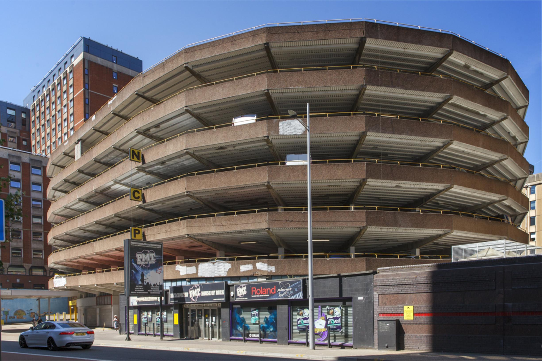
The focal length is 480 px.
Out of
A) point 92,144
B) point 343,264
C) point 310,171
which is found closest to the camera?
point 310,171

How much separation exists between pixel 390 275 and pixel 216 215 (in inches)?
737

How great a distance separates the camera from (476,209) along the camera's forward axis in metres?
40.8

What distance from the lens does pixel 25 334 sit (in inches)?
984

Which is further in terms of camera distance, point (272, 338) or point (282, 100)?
point (282, 100)

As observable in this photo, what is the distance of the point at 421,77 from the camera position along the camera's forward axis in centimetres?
3353

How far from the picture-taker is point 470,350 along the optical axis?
18938 mm

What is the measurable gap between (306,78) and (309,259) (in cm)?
1506

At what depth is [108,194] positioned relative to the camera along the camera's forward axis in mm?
52156

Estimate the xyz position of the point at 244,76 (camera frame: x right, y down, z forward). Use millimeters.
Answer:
(-1920, -7639, 35656)

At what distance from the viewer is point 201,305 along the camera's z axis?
32688 millimetres

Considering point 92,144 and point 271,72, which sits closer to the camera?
point 271,72

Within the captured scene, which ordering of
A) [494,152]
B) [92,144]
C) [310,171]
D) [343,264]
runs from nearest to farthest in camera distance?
[310,171], [343,264], [494,152], [92,144]

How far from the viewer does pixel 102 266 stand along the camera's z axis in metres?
58.8

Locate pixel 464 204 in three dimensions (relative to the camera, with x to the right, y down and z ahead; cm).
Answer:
(1555, 189, 3894)

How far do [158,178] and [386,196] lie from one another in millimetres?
20980

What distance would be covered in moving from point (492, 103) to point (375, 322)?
75.5 feet

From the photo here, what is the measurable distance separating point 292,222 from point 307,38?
12597 mm

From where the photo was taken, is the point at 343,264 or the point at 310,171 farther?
the point at 343,264

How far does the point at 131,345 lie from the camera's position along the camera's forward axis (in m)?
27.7

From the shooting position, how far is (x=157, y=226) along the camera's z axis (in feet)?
128

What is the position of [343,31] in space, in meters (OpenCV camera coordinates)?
(4.94, -10.08, 32.91)

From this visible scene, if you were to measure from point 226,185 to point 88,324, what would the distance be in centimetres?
3711
